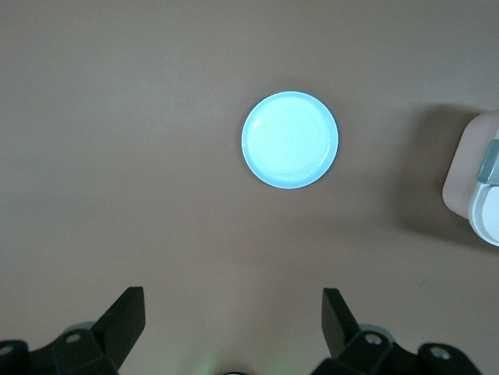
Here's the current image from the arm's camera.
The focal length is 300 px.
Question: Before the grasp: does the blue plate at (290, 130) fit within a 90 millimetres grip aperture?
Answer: no

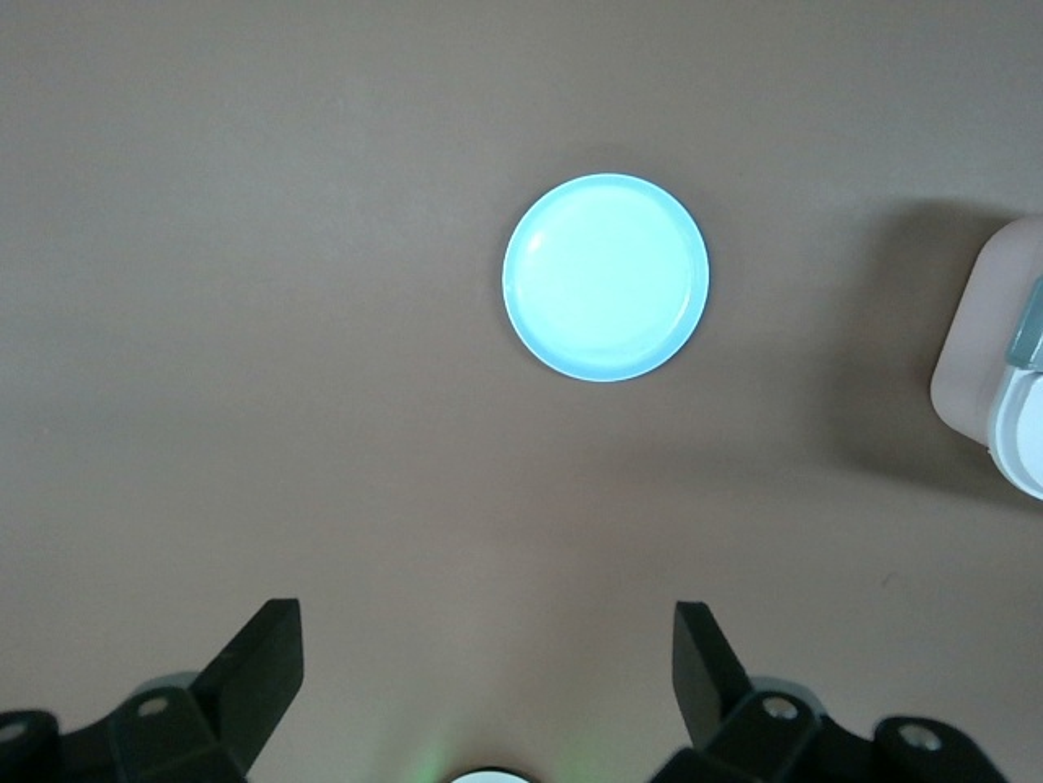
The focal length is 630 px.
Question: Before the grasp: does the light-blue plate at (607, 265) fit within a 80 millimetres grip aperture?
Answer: no

